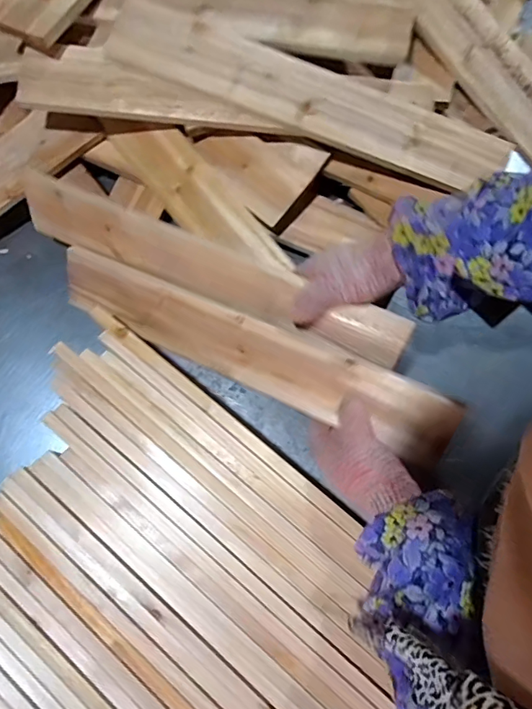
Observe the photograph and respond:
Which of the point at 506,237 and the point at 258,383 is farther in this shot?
the point at 258,383

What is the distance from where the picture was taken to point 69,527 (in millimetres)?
477

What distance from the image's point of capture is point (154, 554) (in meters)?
0.47

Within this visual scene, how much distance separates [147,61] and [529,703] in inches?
26.41

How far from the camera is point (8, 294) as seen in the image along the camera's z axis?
0.64 meters

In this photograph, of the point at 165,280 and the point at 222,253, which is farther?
the point at 165,280

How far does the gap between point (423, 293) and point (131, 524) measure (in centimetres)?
37.4

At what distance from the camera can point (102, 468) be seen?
19.40 inches

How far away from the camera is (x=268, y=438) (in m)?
0.58

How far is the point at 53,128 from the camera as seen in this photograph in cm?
60.2

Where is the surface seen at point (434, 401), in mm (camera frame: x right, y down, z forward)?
(160, 45, 433)

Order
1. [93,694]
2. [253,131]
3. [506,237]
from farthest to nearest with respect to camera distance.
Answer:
[253,131] > [93,694] > [506,237]

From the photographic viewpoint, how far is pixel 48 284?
0.64m

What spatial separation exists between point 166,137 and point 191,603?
54.6 centimetres

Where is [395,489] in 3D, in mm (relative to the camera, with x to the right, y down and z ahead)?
(117, 123, 416)

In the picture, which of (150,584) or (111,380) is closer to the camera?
(150,584)

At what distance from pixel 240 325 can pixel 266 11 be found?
39.7 centimetres

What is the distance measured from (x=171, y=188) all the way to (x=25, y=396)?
0.33m

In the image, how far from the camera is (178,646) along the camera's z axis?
447 mm

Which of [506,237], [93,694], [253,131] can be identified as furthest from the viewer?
[253,131]

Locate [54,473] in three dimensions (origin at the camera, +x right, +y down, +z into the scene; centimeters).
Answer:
(-22.7, 12.7, 49.0)

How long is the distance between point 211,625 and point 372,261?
1.272 feet

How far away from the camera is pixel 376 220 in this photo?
24.27 inches
